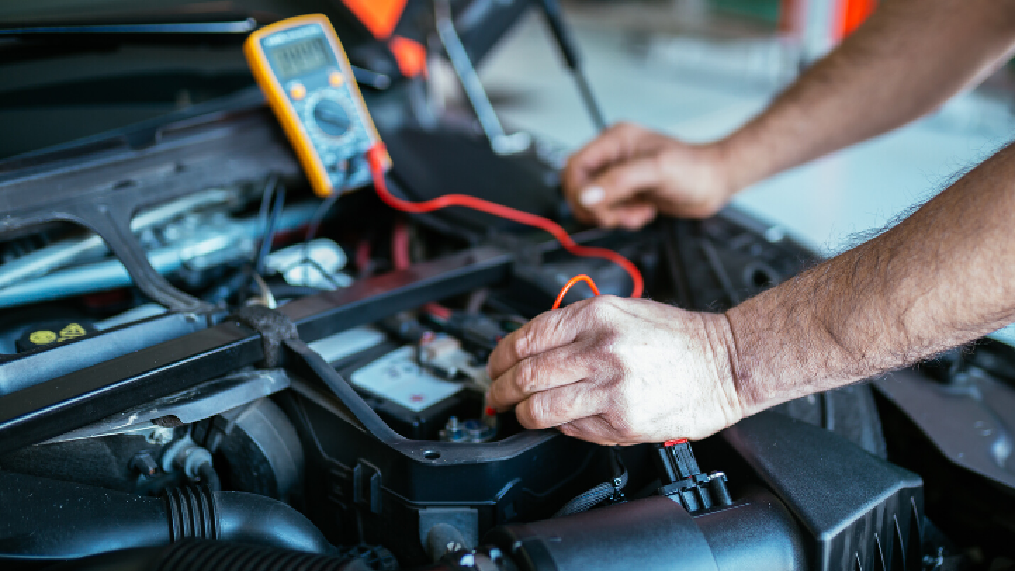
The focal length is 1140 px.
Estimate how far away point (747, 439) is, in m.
0.763
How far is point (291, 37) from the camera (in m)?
0.976
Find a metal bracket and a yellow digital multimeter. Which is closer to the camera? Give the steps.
Metal bracket: pixel (468, 72), depth: about 121.8 cm
Yellow digital multimeter: pixel (315, 100), depth: about 98.2 cm
Comparison: 98.2 < 121.8
Closer: yellow digital multimeter
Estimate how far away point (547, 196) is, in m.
1.061
